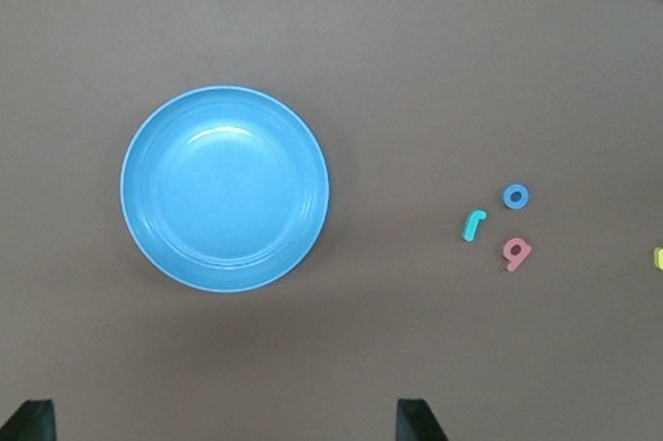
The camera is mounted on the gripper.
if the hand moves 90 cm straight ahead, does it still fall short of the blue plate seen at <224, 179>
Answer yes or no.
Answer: no
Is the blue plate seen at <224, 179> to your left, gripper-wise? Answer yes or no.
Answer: yes
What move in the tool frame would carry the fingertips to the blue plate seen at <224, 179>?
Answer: 2.9 cm to the left / 4.1 cm up / 40.7 cm forward
